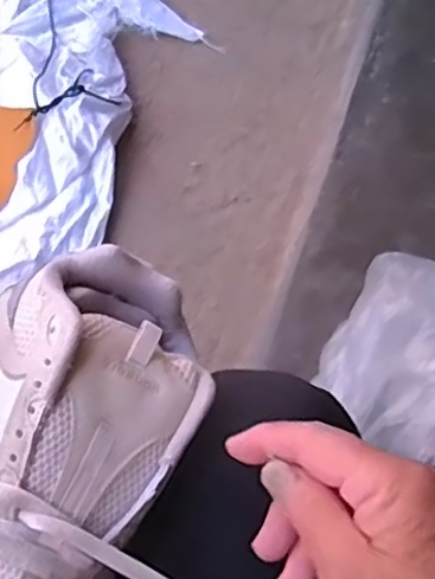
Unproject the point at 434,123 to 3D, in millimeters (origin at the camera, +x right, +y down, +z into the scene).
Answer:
(292, -228, 987)

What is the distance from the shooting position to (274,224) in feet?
3.023

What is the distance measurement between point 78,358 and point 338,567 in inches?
5.74

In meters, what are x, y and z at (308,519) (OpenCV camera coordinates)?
(0.035, 0.089, 0.303)

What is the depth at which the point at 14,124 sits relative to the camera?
871mm

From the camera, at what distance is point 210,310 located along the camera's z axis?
92.2cm

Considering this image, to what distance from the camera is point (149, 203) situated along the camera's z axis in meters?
0.919

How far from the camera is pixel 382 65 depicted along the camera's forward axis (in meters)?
1.034

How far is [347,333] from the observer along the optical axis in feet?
2.440

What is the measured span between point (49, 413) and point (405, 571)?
16.6cm

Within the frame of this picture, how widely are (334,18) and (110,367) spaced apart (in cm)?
87.5

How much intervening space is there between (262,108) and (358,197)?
17.5 centimetres

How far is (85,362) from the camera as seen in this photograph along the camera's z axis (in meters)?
0.352

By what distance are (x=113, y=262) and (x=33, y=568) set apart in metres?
0.156

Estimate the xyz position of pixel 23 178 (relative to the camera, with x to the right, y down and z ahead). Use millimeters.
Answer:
(-243, -139, 867)

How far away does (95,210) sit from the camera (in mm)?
872

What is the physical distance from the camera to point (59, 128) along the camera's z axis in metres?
0.864
